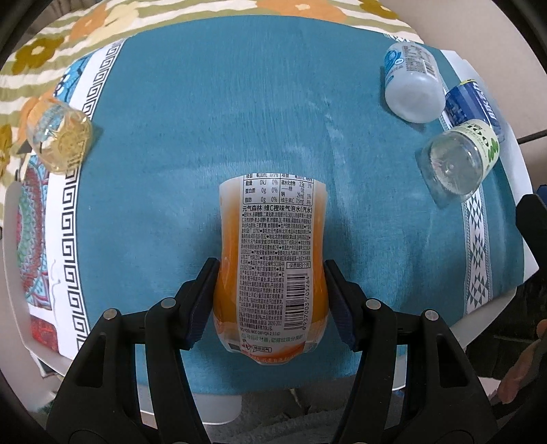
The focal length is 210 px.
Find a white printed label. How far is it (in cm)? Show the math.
Location: (274, 301)
Opposite edges: (238, 267), (312, 269)
Size in the image = √((312 − 238)² + (269 − 267)²) = 74 px
Real size ≈ 3.0 cm
Depth = focal length × real size ÷ size in the image = 210 × 3.0 ÷ 74 = 8.5 cm
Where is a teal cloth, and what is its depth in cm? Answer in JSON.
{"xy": [202, 103], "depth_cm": 15.2}
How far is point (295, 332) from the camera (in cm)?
7.6
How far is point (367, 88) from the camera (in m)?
0.17
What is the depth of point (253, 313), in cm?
7.7
